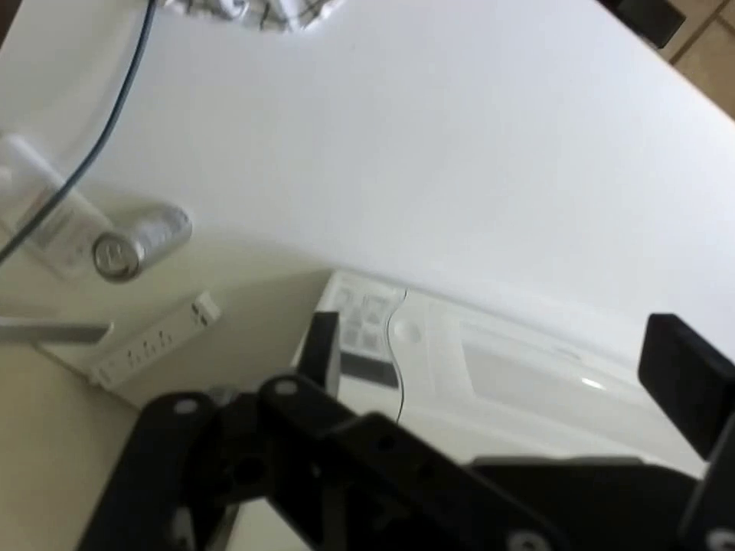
Query: At what distance from the camera does the spot at (453, 357) appear?
Result: The estimated depth of the spot at (453, 357) from the camera is 628 millimeters.
Query: How far from the camera would you say the power strip near (155, 340) is?
Result: The power strip near (155, 340) is at a depth of 802 millimeters.
Query: Would the spot at (419, 121) be more than 500 millimeters from the camera in this shot? True or false?
Result: True.
Query: Work out how far the spot at (39, 80) is from the camera's viewpoint.
Result: In camera coordinates, the spot at (39, 80) has a depth of 704 millimeters.
